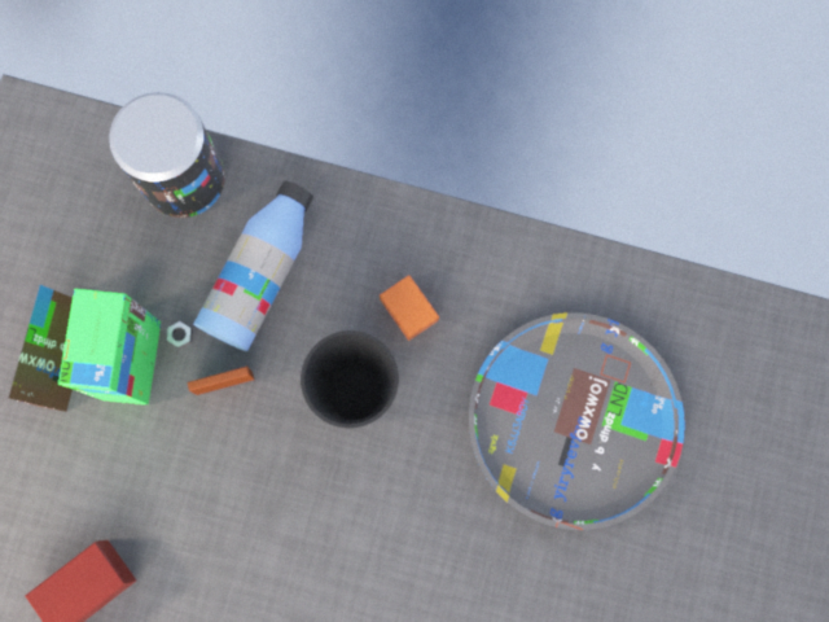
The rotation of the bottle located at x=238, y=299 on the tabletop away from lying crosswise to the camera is 64°.
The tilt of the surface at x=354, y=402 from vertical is 90°.
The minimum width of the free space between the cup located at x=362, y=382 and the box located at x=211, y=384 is 5.7 centimeters.
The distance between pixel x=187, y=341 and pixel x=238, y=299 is 6.9 centimeters.
